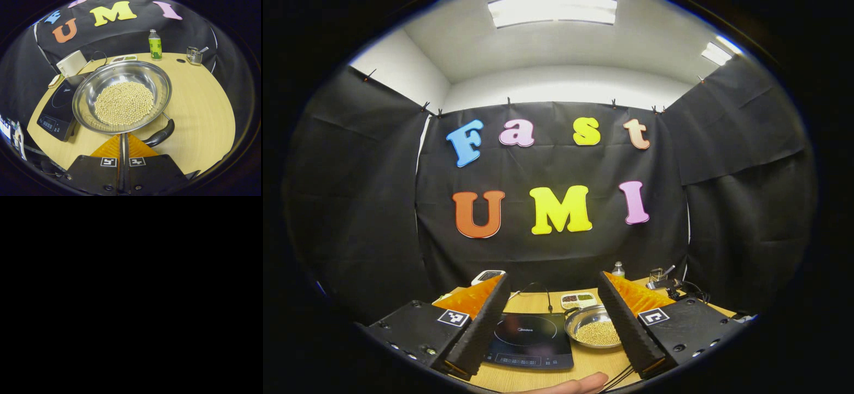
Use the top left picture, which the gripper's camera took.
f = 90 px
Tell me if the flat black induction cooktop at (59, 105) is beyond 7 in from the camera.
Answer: yes
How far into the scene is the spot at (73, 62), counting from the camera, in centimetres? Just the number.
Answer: 44.7
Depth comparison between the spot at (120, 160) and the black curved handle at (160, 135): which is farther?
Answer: black curved handle at (160, 135)
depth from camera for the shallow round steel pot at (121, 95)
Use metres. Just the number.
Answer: 0.264
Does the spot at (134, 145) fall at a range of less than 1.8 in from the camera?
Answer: no
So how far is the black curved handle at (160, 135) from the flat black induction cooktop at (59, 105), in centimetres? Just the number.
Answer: 34.3
